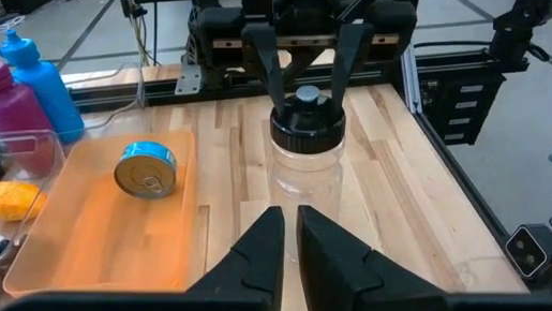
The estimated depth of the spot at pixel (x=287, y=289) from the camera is 402 mm.
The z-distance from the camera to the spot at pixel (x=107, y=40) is 3157 mm.
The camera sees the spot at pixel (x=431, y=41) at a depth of 2782 mm.
